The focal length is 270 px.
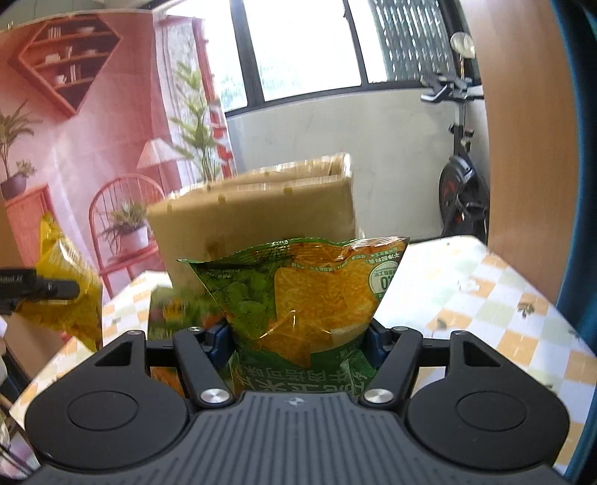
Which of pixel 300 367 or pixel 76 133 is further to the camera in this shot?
pixel 76 133

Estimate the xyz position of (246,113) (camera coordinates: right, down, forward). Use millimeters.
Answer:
(-325, -888, 1677)

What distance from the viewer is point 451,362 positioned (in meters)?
0.07

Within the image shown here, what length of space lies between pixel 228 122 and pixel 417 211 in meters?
1.44

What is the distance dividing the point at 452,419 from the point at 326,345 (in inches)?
2.40

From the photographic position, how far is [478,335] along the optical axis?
1.078 feet

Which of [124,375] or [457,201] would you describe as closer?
[124,375]

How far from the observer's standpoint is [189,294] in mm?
315

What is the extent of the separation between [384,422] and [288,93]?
2020 mm

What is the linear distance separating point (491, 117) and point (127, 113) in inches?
55.93

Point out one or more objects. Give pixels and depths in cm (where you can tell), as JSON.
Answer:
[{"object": "yellow bag", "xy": [84, 314]}, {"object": "exercise bike", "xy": [463, 179], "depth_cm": 122.6}]

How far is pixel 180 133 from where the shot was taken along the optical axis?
1318 mm

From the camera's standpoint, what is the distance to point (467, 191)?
1243 millimetres

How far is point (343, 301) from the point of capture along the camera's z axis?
4.03 inches

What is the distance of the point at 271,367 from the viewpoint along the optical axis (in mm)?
105

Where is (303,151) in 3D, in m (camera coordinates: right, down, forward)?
(0.046, -0.620, 1.726)

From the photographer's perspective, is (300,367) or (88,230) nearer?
(300,367)

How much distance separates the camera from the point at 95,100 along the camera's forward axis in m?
0.89
